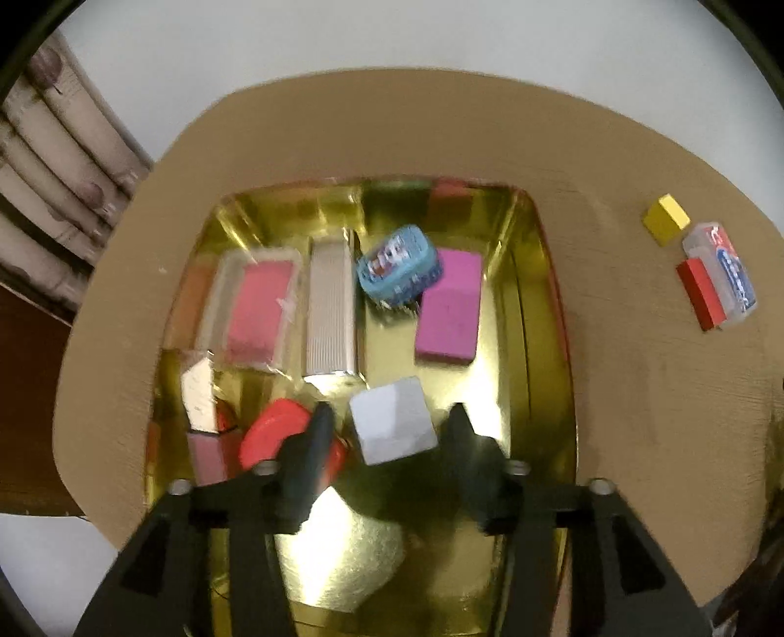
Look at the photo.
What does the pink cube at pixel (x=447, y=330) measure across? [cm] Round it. 3 centimeters
